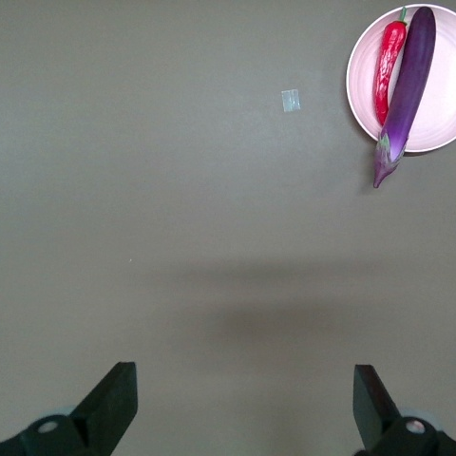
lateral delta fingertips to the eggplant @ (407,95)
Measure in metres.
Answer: Best guess: 0.191 m to the right.
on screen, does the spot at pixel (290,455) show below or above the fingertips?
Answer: In the image, the spot at pixel (290,455) is below the fingertips.
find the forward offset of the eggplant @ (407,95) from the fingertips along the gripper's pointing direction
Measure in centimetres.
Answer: 34.2 cm from the fingertips.
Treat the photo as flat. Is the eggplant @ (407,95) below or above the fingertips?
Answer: The eggplant @ (407,95) appears above the fingertips in the photo.
